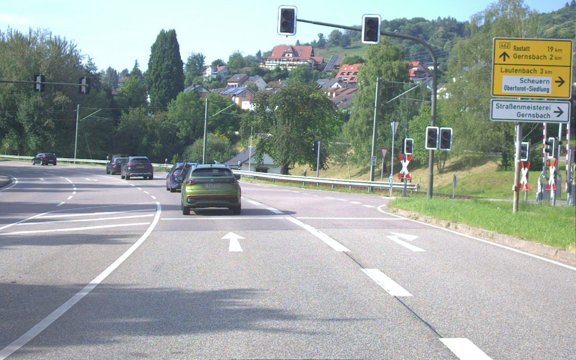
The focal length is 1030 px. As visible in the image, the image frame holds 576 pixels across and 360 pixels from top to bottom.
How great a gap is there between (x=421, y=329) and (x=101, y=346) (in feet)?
9.68

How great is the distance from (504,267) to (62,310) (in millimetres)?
7313

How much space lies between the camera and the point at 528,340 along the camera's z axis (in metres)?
9.00

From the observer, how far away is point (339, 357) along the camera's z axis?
8.09 metres

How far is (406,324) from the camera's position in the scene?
382 inches

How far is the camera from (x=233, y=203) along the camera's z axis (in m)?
29.0

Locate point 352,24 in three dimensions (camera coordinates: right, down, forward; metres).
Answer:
(2.28, -5.23, 35.51)

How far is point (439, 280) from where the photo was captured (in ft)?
44.3

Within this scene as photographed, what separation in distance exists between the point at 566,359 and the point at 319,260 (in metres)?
7.78

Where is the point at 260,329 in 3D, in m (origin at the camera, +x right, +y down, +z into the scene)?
(-0.24, 1.39, 9.38)

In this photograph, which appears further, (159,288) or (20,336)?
(159,288)

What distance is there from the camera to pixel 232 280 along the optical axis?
13.2 m

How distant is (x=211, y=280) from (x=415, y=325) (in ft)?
13.6

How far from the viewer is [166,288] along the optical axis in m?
12.4

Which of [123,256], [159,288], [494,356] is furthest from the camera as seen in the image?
[123,256]

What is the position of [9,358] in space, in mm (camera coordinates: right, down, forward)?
(-2127, 1392, 7900)

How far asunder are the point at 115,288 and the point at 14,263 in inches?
140

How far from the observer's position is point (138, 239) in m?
19.9

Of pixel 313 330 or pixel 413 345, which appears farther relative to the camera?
pixel 313 330

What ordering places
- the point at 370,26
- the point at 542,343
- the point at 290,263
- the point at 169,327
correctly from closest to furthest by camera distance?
the point at 542,343
the point at 169,327
the point at 290,263
the point at 370,26

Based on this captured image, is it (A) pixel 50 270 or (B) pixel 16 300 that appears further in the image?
(A) pixel 50 270

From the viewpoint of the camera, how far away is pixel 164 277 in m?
13.6

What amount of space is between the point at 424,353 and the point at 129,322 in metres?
3.00
